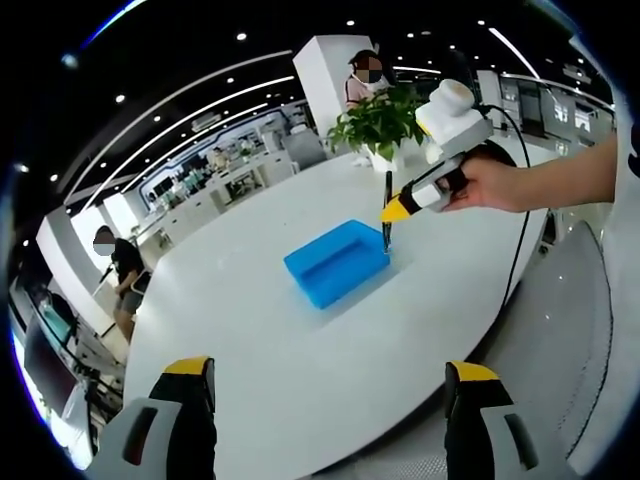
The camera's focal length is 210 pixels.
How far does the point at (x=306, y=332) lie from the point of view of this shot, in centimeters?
Roughly 32.2 cm.

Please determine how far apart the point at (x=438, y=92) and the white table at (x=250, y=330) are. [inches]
Roughly 17.6 in.

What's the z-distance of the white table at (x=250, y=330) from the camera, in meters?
Roughly 0.356 m.

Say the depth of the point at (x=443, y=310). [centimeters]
Roughly 27.4 cm.

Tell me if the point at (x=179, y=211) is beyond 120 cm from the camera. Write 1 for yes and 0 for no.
1

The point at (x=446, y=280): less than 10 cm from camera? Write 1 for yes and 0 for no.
0

